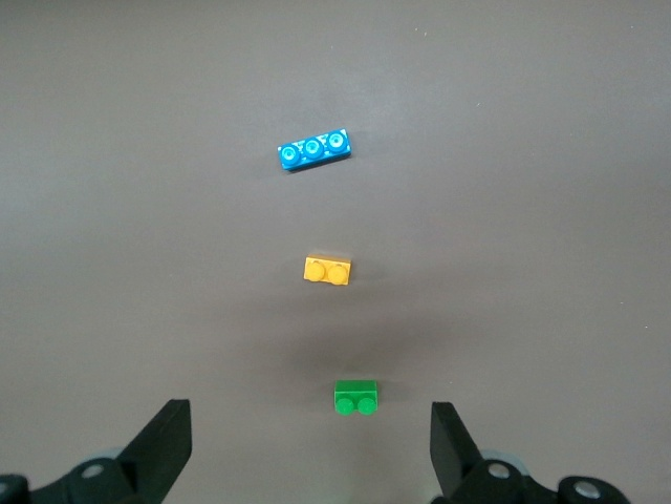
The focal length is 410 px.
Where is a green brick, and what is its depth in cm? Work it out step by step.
Location: (358, 398)
Endpoints: (333, 397), (377, 397)
Size in the image = 377 - 333 = 44 px
True size: about 6.5 cm
Distance = focal length * true size / size in the image = 410 * 6.5 / 44 = 60.6 cm
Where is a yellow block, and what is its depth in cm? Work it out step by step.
Location: (327, 271)
Endpoints: (304, 267), (350, 273)
Size in the image = sqrt((350 - 304)^2 + (273 - 267)^2) = 46 px
True size: about 6.4 cm
Distance = focal length * true size / size in the image = 410 * 6.4 / 46 = 57.0 cm
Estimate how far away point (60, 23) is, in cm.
55.6
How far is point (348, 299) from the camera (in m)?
0.610
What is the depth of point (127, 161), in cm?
58.5
